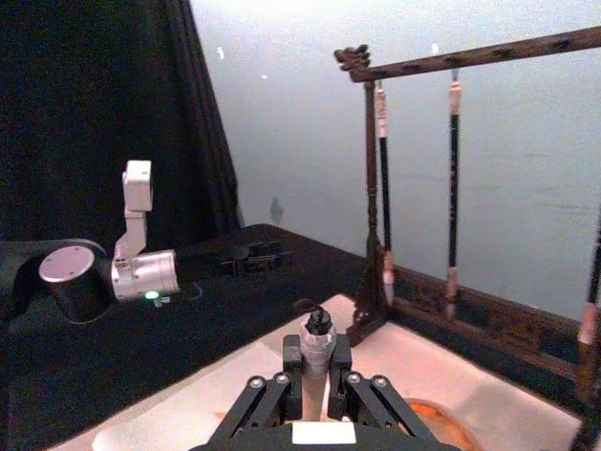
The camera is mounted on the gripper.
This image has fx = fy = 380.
Which one's nearer, point (234, 298) or point (375, 116)?
Point (375, 116).
Is point (17, 332) more distant from the camera than 14 in? (yes/no)
Yes.
Point (444, 401) and point (466, 235): which one is nearer to the camera?
Point (444, 401).
From the camera's point of view, is point (594, 141) more than 7 in away? (yes/no)
Yes.
How far does the camera sit from point (117, 196)? Round it.
37 in.
Next, the distance between point (594, 141) and point (117, 196). Round it.
37 in.
how far away is point (234, 298) from point (17, 332)
Round it.
16 in.
